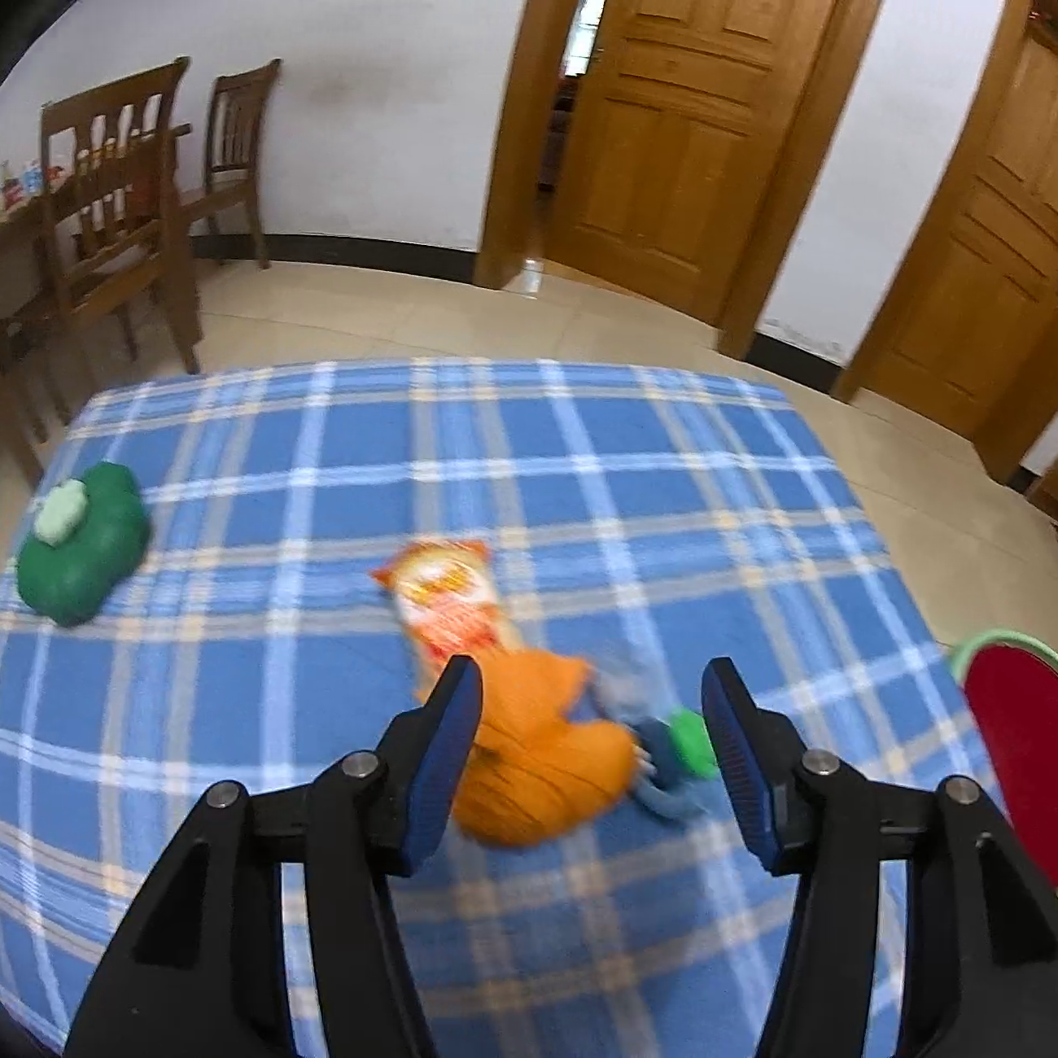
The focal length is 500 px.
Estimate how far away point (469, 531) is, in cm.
22.5
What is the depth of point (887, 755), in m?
0.19
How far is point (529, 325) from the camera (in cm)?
145.3
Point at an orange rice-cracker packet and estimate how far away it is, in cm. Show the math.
Location: (443, 585)
Opposite edges: (404, 624), (496, 587)
Span in pixels = sqrt((496 - 404)^2 + (624 - 587)^2) = 99 px
Real span ≈ 3.7 cm
Distance = focal length * real span / span in pixels = 500 * 3.7 / 99 = 18.7 cm
